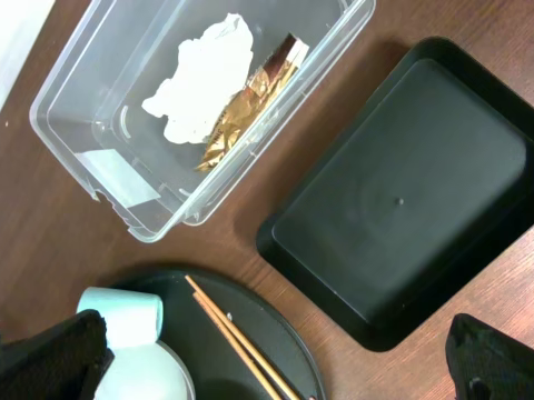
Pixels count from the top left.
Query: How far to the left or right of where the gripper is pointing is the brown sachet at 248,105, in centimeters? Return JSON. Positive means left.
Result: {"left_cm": 2.8}
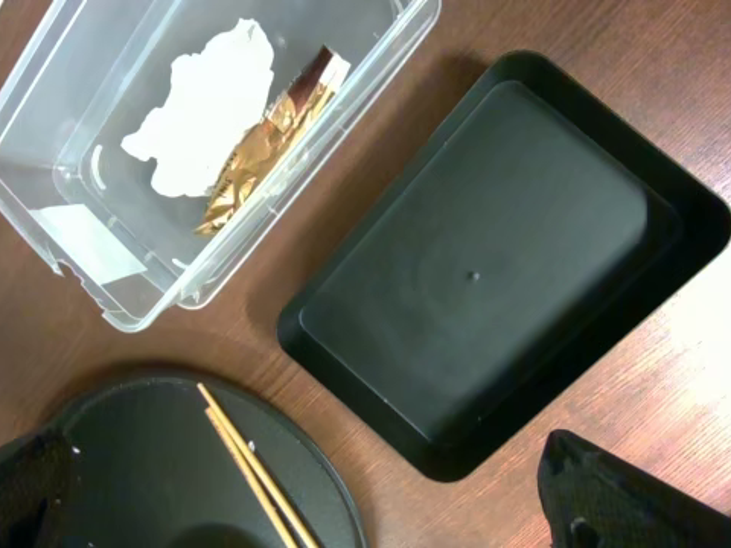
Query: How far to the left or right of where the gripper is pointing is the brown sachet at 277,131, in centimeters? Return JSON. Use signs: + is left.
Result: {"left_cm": 2.0}
